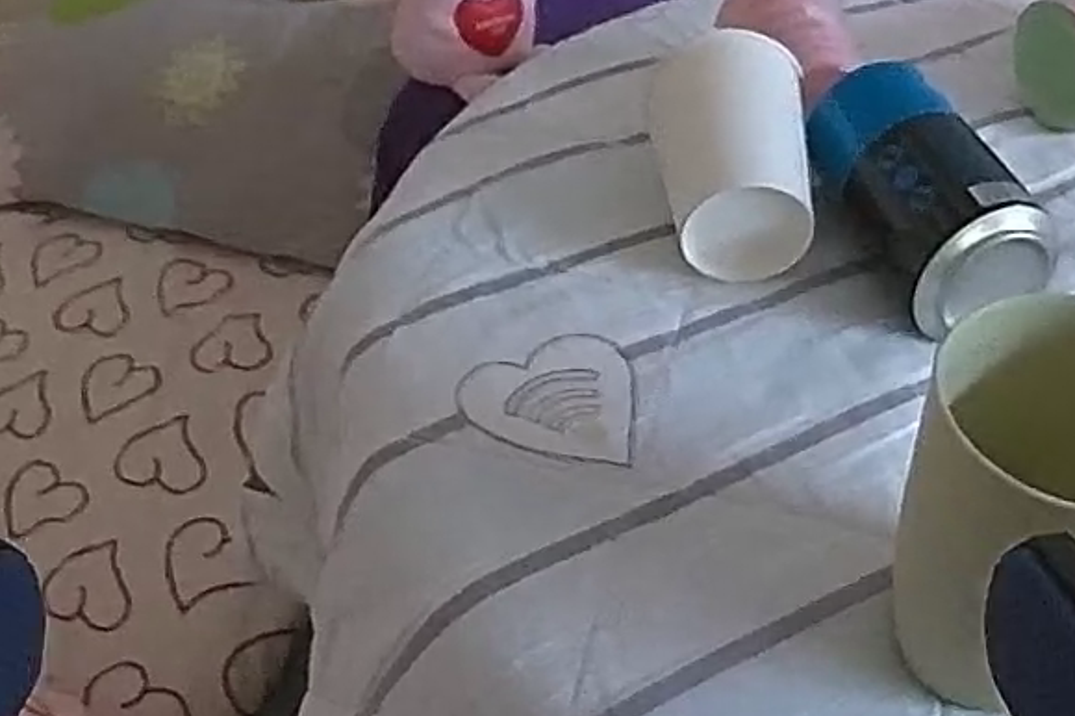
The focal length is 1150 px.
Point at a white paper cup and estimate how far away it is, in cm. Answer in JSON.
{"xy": [733, 154], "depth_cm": 42.3}
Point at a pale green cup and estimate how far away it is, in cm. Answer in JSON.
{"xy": [1062, 414], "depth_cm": 28.3}
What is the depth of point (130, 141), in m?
1.22
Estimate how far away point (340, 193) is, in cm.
112.5
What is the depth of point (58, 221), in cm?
125.7
